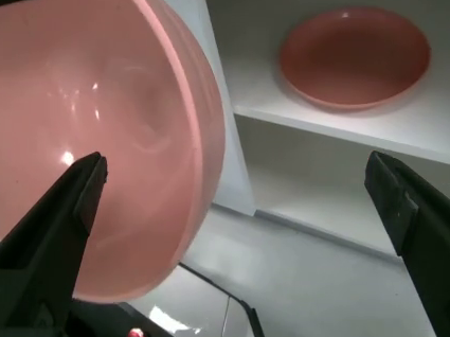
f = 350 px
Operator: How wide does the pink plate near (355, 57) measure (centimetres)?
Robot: 16.4 centimetres.
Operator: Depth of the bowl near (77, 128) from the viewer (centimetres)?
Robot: 17.1 centimetres.
